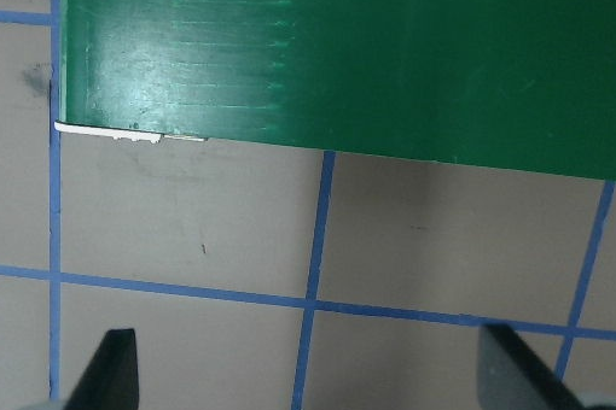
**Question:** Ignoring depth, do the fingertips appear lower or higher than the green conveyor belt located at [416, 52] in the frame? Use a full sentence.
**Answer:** In the frame, the fingertips appear lower than the green conveyor belt located at [416, 52].

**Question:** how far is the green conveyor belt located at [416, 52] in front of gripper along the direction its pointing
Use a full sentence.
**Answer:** Along the tool axis, the green conveyor belt located at [416, 52] sits beyond the tool tip by 9.5 inches.

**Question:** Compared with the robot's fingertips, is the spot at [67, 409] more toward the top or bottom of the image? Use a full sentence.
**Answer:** The spot at [67, 409] is nearer the bottom of the image than the robot's fingertips.

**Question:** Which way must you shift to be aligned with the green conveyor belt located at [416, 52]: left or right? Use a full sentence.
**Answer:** To bring the tool in line with the green conveyor belt located at [416, 52], nudge it right.

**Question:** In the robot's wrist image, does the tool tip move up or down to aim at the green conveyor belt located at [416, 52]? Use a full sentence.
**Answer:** Pointing the TCP at the green conveyor belt located at [416, 52] means moving it in the image up.

